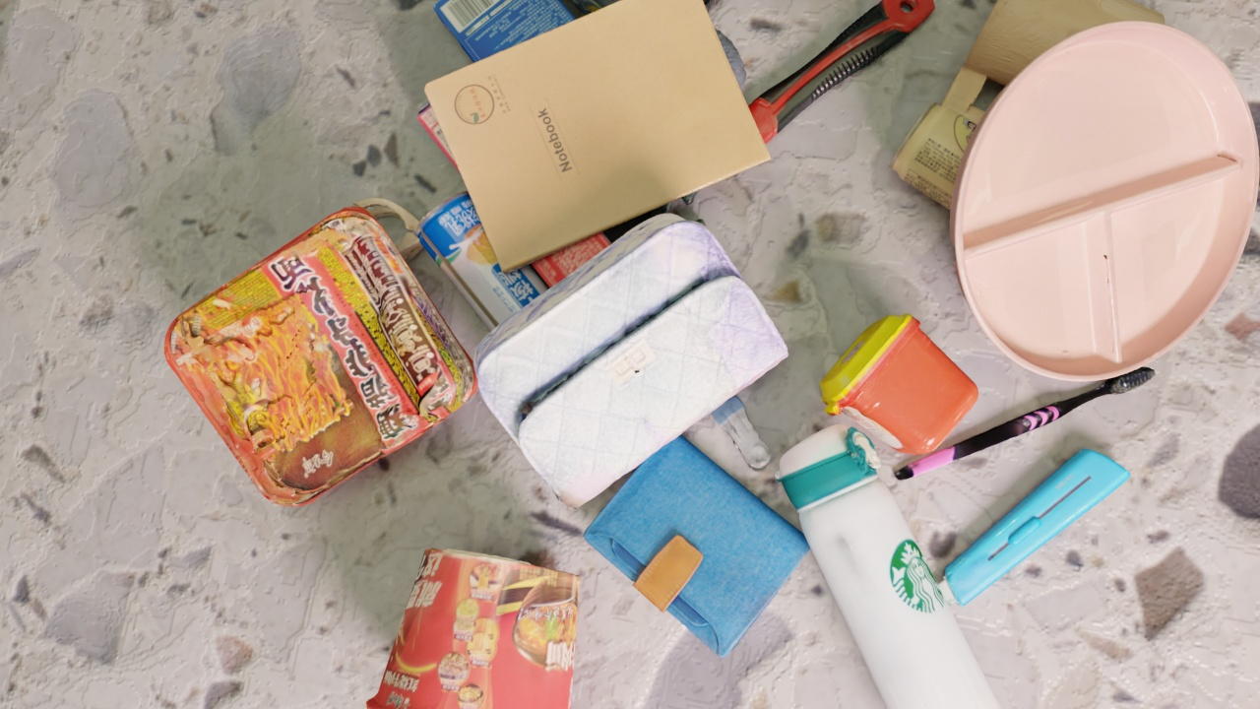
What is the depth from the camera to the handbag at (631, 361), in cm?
61.8
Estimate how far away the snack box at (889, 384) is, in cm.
61.2
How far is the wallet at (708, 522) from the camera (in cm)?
64.1
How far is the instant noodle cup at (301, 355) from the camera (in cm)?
66.4
